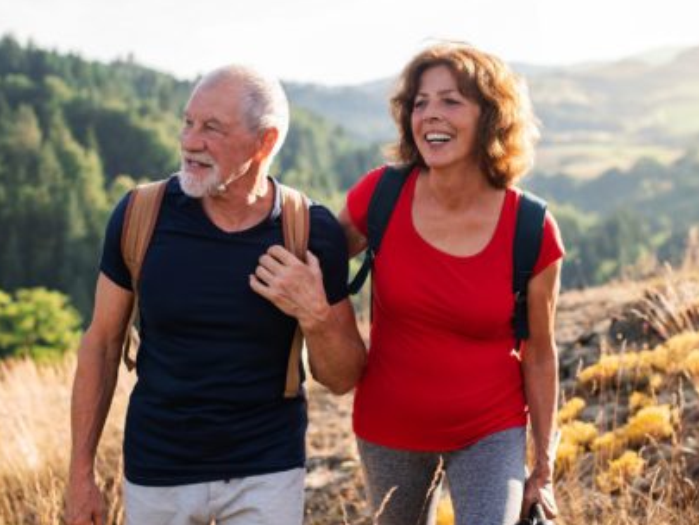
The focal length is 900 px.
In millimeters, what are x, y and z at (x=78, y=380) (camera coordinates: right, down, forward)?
(-758, 331, 2508)

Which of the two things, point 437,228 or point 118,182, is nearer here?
point 437,228

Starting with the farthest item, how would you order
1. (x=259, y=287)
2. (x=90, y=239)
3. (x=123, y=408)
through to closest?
(x=90, y=239) → (x=123, y=408) → (x=259, y=287)

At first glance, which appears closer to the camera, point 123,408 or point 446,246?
point 446,246

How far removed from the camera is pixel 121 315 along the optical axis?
2526mm

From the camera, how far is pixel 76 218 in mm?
71928

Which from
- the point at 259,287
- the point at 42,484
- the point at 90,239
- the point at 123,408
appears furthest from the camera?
the point at 90,239

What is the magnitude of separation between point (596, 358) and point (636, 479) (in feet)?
8.52

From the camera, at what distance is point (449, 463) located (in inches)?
107

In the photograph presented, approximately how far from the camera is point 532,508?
102 inches

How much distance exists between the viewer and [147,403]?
8.07ft

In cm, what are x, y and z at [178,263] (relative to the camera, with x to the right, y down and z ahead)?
(-46, 0, 242)

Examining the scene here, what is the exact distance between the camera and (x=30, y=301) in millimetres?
45667

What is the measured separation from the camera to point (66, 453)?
5.20 meters

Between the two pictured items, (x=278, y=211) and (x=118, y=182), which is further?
(x=118, y=182)

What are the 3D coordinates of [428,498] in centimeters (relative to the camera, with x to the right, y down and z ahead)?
(25, 75, 286)

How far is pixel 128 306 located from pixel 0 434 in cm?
323

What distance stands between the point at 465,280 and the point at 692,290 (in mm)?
4894

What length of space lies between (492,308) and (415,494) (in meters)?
0.65

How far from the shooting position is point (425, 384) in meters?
2.67

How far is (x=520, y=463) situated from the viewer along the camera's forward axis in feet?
8.63

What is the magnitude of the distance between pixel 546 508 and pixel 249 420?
95 cm

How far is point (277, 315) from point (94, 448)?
646 millimetres
